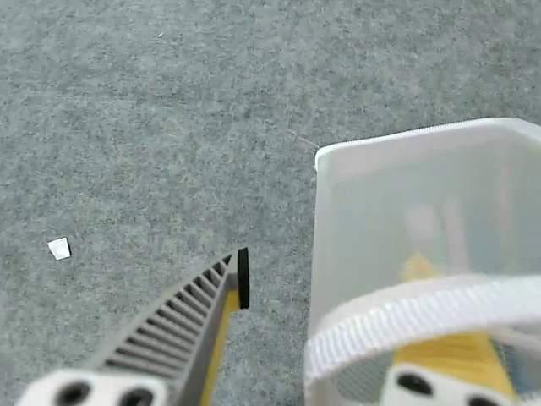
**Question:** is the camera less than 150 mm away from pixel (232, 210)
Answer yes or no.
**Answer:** No

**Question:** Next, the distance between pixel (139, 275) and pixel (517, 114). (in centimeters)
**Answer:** 28.2 cm

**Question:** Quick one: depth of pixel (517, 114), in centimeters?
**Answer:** 26.5 cm

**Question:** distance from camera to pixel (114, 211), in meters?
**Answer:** 0.271 m

